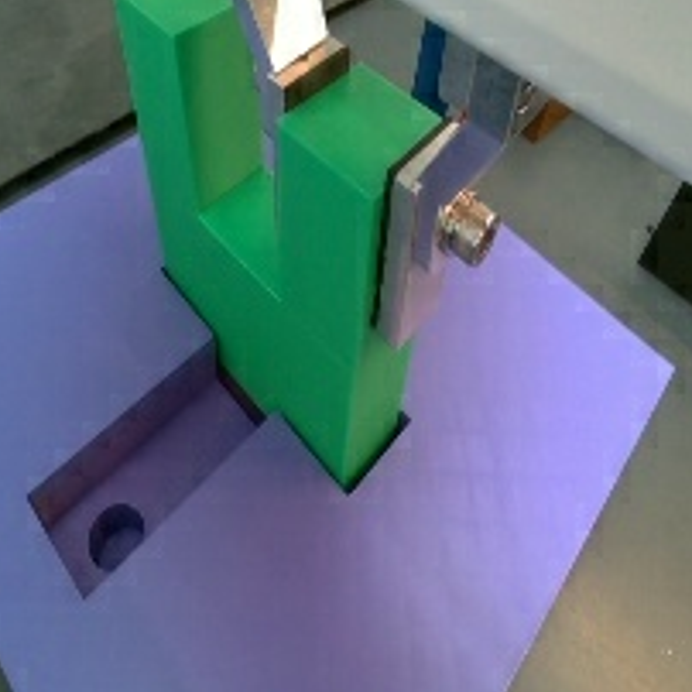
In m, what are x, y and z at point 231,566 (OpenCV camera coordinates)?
(-0.034, 0.049, 0.157)

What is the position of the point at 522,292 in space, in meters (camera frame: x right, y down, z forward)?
(0.075, -0.017, 0.232)

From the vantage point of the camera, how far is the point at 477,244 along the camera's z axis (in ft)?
0.372

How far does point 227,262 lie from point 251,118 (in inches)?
1.44

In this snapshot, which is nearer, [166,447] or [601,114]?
[601,114]

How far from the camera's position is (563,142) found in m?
0.396

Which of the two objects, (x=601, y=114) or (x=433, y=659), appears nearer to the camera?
(x=601, y=114)

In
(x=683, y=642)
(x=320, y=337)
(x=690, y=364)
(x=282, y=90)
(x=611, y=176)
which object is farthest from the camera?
(x=611, y=176)

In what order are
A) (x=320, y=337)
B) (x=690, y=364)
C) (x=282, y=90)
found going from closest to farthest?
(x=282, y=90)
(x=320, y=337)
(x=690, y=364)

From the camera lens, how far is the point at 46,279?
0.659 feet

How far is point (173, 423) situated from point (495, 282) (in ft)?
0.459

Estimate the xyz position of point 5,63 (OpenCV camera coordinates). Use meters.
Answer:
(-0.188, -0.117, 0.289)

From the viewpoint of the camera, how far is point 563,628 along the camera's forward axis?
0.217m

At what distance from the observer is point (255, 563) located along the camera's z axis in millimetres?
158

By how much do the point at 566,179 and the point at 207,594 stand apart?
324mm

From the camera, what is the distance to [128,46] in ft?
0.529

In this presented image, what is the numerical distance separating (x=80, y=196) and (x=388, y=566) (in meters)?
0.172

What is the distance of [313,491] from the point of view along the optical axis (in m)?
0.173

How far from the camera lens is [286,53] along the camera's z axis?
12.8 cm

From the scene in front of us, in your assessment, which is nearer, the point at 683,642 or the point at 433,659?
the point at 433,659

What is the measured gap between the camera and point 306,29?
0.431 ft

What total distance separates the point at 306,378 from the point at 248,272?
0.030 meters

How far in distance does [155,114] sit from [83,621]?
0.379 feet
